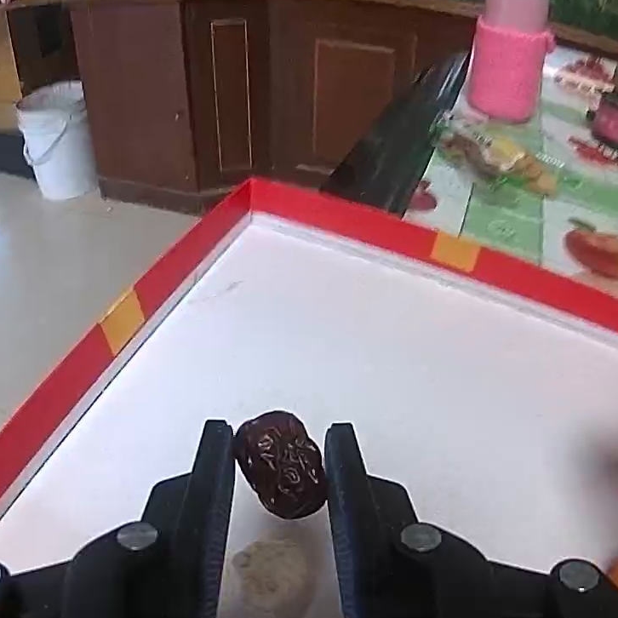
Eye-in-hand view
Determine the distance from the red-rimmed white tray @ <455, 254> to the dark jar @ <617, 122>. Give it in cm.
around 35.3 cm
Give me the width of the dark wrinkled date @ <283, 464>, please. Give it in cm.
around 1.8 cm
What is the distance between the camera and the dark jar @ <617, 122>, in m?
around 0.446 m
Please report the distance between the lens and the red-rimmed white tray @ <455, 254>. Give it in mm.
around 271 mm
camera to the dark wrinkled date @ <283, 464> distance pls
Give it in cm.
around 11.6 cm
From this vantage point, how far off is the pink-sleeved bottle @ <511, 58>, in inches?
around 17.6 in
